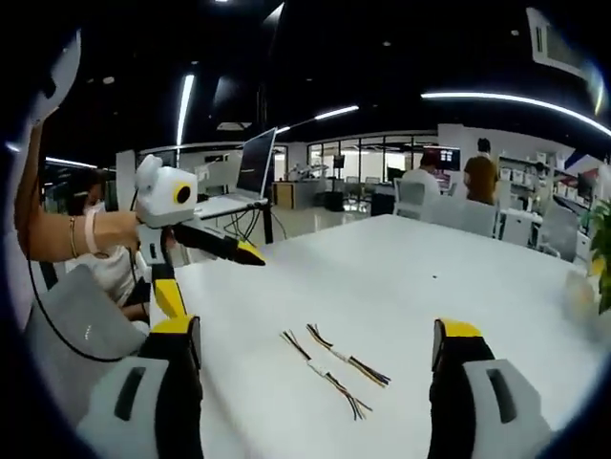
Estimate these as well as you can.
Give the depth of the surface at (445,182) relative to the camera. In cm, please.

266.2cm.

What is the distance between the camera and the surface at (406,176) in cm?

209.1cm.

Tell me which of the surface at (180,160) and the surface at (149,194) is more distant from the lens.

The surface at (180,160).

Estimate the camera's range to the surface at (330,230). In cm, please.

84.6cm.

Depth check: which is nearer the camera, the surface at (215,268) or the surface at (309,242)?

The surface at (215,268).

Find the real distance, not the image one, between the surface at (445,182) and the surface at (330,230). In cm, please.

285.8cm.

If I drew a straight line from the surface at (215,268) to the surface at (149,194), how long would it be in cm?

37.8cm.

